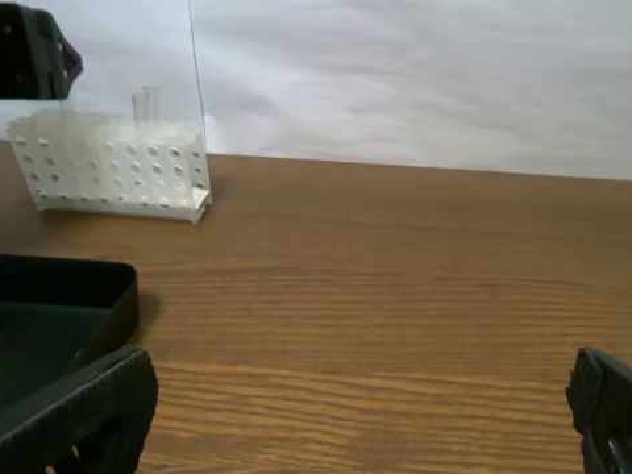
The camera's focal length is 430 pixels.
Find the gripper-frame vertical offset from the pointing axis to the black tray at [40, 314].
13.5 centimeters down
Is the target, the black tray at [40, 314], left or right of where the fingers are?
left
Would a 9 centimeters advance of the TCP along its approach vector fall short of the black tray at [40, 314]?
yes
